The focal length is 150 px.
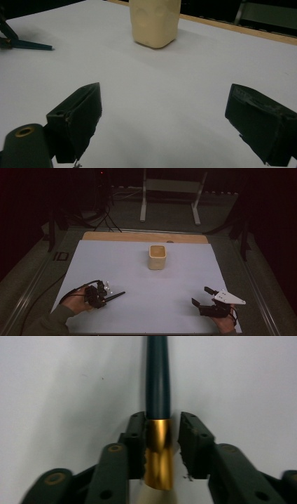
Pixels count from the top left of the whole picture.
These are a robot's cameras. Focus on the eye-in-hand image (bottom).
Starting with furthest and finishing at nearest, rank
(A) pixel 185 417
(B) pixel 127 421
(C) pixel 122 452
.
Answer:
(B) pixel 127 421, (A) pixel 185 417, (C) pixel 122 452

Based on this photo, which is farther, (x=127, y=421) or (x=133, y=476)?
(x=127, y=421)

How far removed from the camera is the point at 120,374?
0.356 feet

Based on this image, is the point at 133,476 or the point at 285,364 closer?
the point at 133,476

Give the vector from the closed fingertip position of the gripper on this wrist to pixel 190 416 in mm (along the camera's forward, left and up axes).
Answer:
(-24, -15, 9)

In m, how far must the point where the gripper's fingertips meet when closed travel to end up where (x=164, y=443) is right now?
0.029

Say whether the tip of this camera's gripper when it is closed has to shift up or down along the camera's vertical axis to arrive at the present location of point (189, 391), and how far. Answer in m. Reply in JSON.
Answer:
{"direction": "up", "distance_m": 0.028}

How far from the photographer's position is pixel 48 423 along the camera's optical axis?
11.6 centimetres

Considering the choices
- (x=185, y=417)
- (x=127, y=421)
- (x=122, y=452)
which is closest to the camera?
(x=122, y=452)

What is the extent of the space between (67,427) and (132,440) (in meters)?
0.071

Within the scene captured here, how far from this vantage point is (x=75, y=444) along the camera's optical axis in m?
0.118

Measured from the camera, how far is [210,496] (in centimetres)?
11.7

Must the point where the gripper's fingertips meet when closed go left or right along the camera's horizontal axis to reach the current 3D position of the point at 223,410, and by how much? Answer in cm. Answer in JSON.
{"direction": "right", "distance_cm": 4.3}

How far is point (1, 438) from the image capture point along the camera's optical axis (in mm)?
120

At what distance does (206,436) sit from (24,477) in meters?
0.144

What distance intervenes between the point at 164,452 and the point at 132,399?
0.151 ft

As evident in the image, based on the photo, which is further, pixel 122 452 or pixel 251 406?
pixel 251 406

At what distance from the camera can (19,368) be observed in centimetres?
11.2

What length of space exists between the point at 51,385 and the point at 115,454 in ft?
0.282

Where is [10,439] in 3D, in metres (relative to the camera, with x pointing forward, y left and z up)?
(0.120, 0.109, -0.015)

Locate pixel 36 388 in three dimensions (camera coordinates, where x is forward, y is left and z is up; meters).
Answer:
(0.113, 0.084, 0.024)

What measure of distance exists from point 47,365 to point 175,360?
0.092m

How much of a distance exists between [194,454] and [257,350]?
3.39 inches

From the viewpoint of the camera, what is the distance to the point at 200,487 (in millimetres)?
116

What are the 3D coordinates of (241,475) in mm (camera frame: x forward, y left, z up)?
(53, -32, -19)

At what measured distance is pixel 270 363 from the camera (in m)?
0.102

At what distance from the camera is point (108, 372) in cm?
10.9
